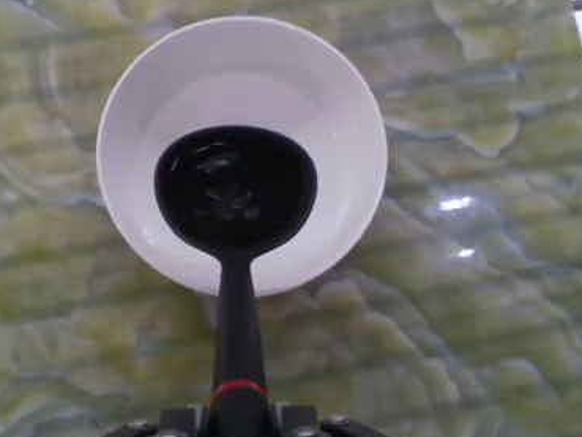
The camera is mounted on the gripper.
### What depth would a depth sensor at the camera report for point (10, 130)?
approx. 515mm

### Tell me the distance from the viewpoint to point (167, 384).
approx. 497mm

### What depth does the camera see point (41, 60) at?
approx. 526mm

### Range to point (537, 240)?
approx. 542mm

### Does point (557, 412) fall at a range of less than 800mm from the camera?
yes

### Tell me the distance from the camera to point (298, 95).
approx. 510mm

### I want to know how far point (436, 136) is from the camera.
approx. 548mm

